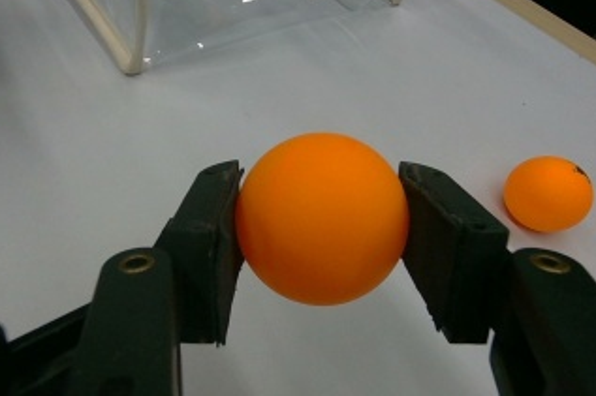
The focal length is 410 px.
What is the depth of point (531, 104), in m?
0.292
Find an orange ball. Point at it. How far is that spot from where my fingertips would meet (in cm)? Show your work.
Where the fingertips would meet: at (317, 201), depth ≈ 11.2 cm
Orange ball: at (322, 203), depth ≈ 7.6 cm
Forward = object depth - fingertip depth = 7.6 - 11.2 = -3.6 cm
Right of the fingertips ≈ -0.2 cm
Down from the fingertips ≈ -0.2 cm
Distance = √(forward² + right² + down²) = √((-3.6)² + (-0.2)² + (-0.2)²) = 3.6 cm
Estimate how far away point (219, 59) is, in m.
0.267
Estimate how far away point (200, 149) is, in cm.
21.9
